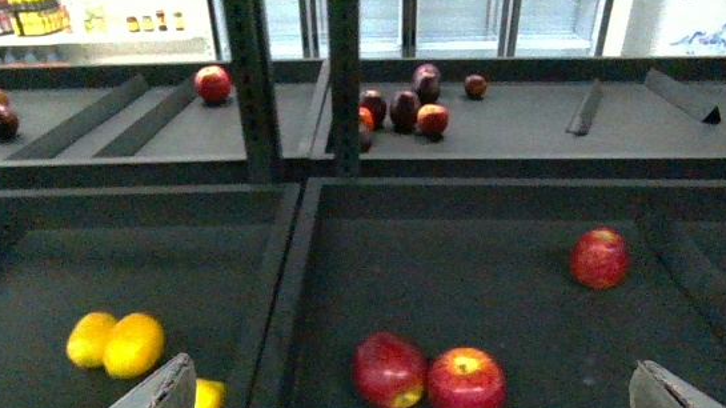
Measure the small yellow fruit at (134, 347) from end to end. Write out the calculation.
Physical size ~ 7.9 cm
Edge pixels: (134, 314), (134, 376)
Size in the image = 376 - 314 = 62 px
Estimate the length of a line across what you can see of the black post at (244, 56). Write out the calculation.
Physical size ~ 5.8 cm
Edge pixels: (231, 58), (269, 53)
Size in the image = sqrt((269 - 231)**2 + (58 - 53)**2) = 38 px
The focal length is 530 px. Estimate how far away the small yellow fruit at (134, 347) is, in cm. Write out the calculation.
Distance from the camera = focal length * physical size / size in the image = 530 * 7.9 / 62 = 67.5 cm
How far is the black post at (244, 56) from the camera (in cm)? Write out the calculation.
Distance from the camera = focal length * physical size / size in the image = 530 * 5.8 / 38 = 80.9 cm
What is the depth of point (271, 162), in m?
0.89
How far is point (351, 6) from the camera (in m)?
0.77
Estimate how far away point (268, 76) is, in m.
0.83
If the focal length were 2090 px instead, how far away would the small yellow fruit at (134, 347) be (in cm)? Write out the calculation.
Distance from the camera = focal length * physical size / size in the image = 2090 * 7.9 / 62 = 266.3 cm
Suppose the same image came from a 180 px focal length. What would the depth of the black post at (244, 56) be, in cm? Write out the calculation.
Distance from the camera = focal length * physical size / size in the image = 180 * 5.8 / 38 = 27.5 cm
